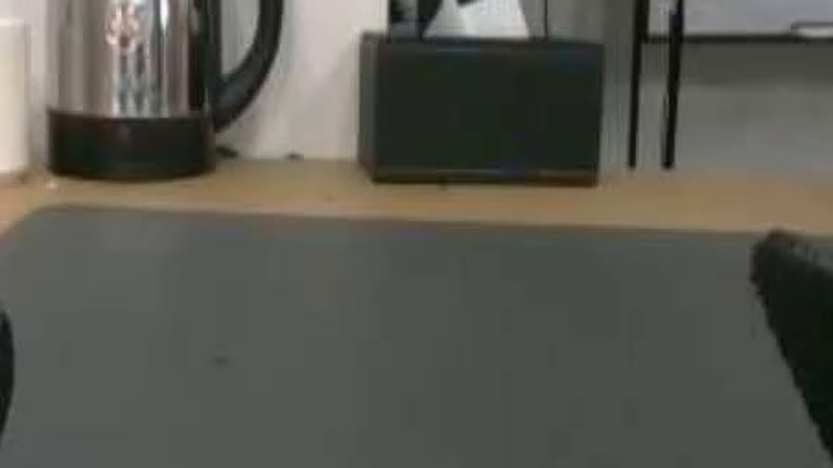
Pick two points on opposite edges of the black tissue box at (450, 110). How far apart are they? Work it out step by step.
True size ≈ 20.7 cm
Opposite edges: (360, 107), (602, 116)
Size in the image = √((602 − 360)² + (116 − 107)²) = 242 px
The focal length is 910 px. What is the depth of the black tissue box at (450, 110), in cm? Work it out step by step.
Distance = focal length × true size ÷ size in the image = 910 × 20.7 ÷ 242 = 77.8 cm
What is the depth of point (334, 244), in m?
0.568
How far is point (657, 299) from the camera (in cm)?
48.7
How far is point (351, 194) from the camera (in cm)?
72.9
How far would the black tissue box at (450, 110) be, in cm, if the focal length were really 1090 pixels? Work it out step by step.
Distance = focal length × true size ÷ size in the image = 1090 × 20.7 ÷ 242 = 93.2 cm
